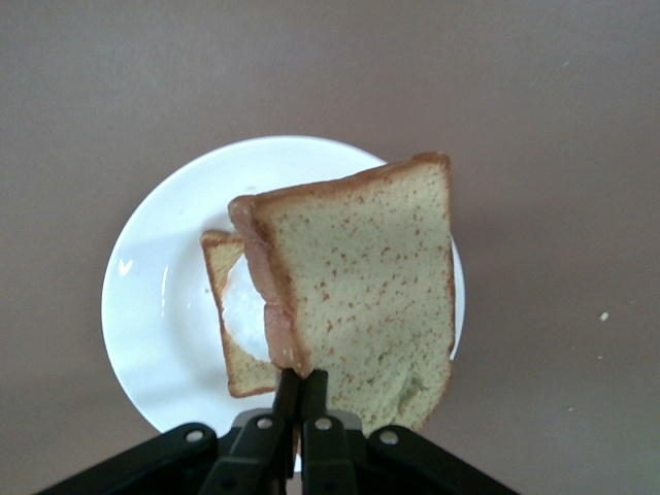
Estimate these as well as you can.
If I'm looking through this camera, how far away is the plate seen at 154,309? approx. 9.9 in
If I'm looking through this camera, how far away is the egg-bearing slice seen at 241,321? approx. 10.0 in
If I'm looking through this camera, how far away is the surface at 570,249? approx. 11.9 in
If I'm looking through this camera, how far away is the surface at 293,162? approx. 9.3 in
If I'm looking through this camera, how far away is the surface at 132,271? approx. 9.4 in
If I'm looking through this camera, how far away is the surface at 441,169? approx. 6.9 in
